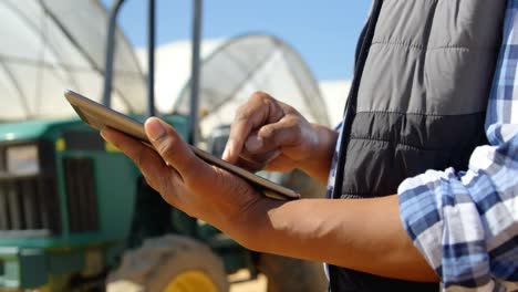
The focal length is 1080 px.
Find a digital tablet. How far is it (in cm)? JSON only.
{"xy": [137, 132], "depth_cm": 96.9}
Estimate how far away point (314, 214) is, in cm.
95.3
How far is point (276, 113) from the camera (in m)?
1.194
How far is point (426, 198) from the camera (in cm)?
90.9
